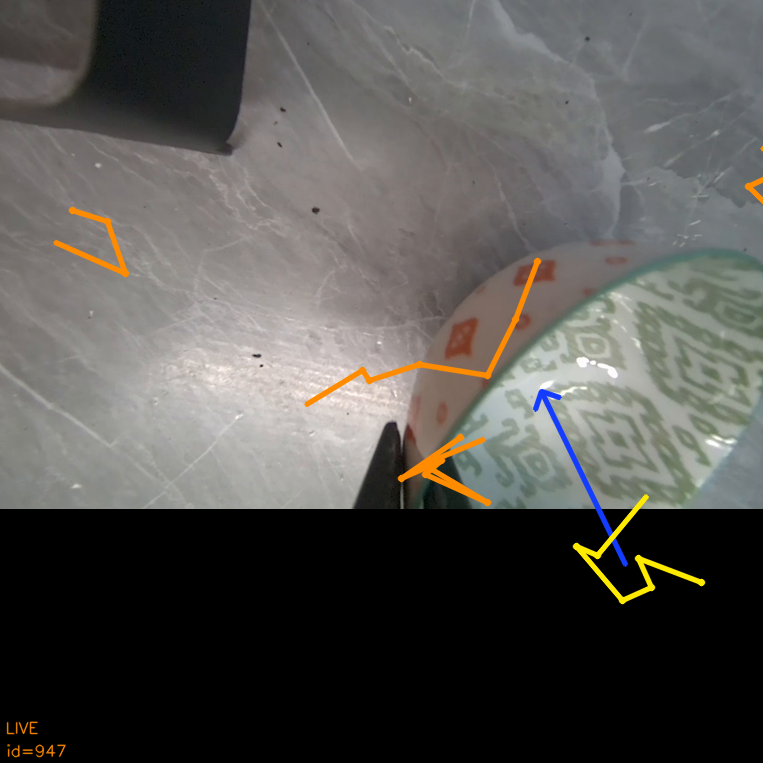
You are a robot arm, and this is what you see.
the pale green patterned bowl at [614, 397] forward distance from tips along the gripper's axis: 1.1 inches
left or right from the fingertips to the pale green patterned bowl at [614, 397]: Right
